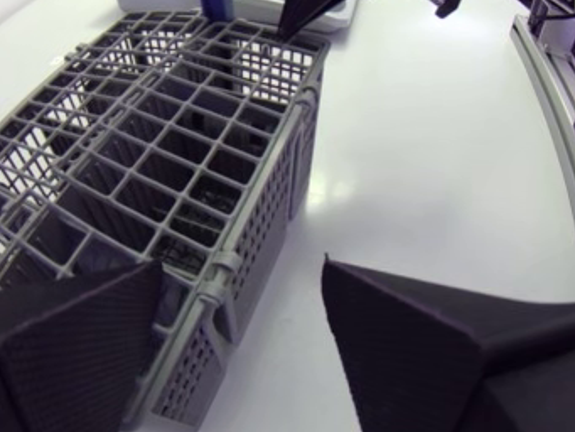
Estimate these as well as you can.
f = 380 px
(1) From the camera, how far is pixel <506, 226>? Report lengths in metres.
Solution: I'd estimate 0.281 metres.
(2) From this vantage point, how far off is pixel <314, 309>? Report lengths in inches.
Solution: Roughly 9.5 inches from the viewpoint.
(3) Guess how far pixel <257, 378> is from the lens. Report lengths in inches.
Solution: About 8.4 inches from the camera.
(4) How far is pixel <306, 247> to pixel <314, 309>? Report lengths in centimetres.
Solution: Roughly 4.6 centimetres in a straight line.
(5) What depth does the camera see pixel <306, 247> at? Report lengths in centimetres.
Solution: Roughly 26.6 centimetres.
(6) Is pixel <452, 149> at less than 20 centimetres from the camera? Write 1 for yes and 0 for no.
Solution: 0
